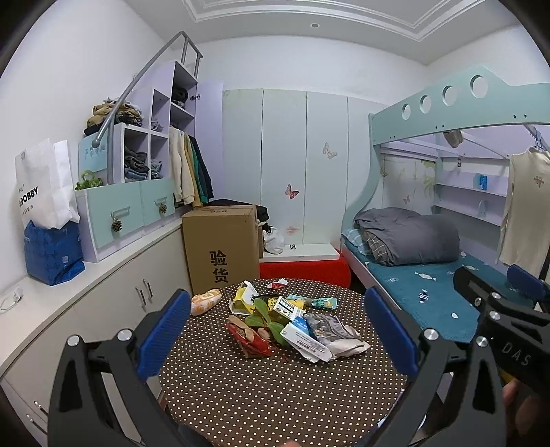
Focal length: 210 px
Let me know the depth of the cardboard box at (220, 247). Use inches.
Looks like 49.1 in.
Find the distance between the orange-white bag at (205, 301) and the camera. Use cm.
50.2 cm or so.
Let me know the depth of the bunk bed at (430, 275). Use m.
It's 1.162 m away.
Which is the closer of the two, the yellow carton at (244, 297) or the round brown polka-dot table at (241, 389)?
The round brown polka-dot table, by the look of it.
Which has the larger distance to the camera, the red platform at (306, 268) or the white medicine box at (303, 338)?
My answer is the red platform.
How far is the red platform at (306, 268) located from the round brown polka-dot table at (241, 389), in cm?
~141.7 cm
